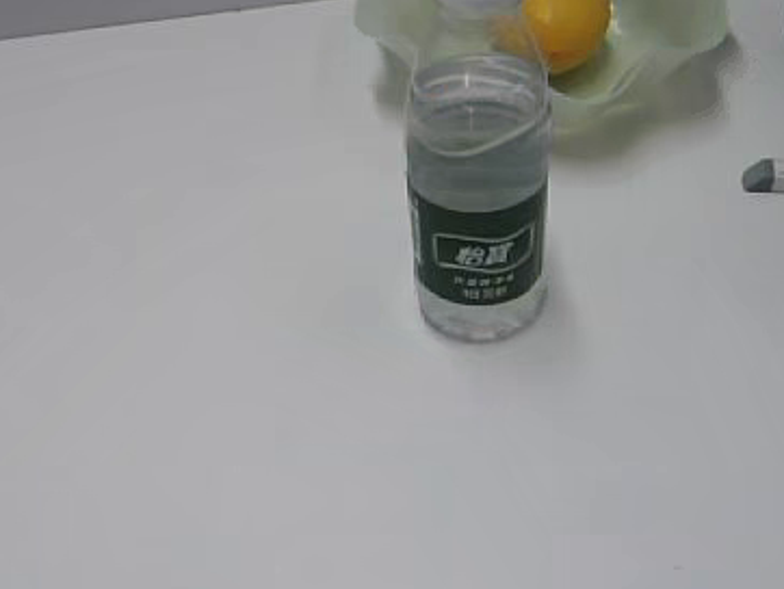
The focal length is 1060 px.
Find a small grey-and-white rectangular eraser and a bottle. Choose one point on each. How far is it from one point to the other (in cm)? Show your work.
Small grey-and-white rectangular eraser: at (782, 172), depth: about 53.0 cm
Bottle: at (479, 89), depth: about 39.9 cm
Gap in the image plane: about 15.8 cm
Depth gap = 53.0 - 39.9 = 13.1 cm
Distance = sqrt(gap in the image plane^2 + depth gap^2) = sqrt(15.8^2 + 13.1^2) = 20.5 cm
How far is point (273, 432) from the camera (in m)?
0.454
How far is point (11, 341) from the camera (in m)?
0.500
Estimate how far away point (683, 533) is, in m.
0.407
